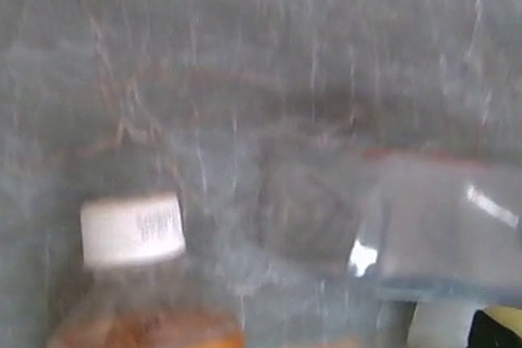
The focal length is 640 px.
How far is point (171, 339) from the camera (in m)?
0.171
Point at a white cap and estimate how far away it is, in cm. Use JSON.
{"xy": [139, 229], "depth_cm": 18.0}
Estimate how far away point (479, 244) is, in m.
0.230
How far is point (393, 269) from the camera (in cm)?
21.1
